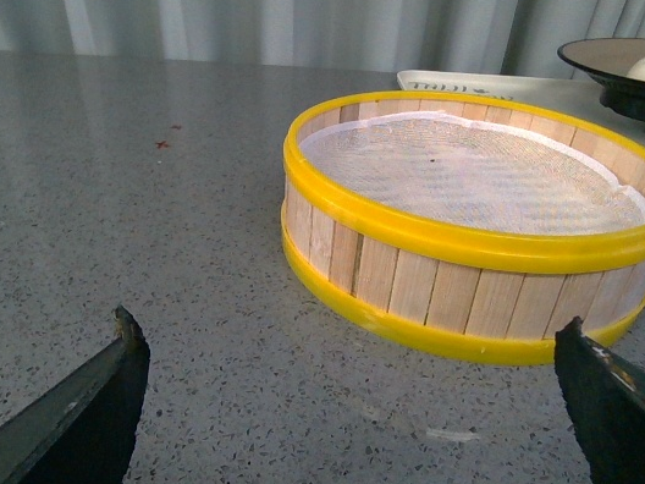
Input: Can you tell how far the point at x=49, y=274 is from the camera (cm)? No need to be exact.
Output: about 26 cm
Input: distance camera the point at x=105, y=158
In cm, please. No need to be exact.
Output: about 40 cm
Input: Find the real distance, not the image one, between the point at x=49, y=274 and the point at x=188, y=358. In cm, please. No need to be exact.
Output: about 11 cm
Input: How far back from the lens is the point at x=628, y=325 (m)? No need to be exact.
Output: about 0.24 m
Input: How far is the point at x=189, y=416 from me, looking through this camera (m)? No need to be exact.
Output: about 0.19 m
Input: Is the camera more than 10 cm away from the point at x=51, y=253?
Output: yes
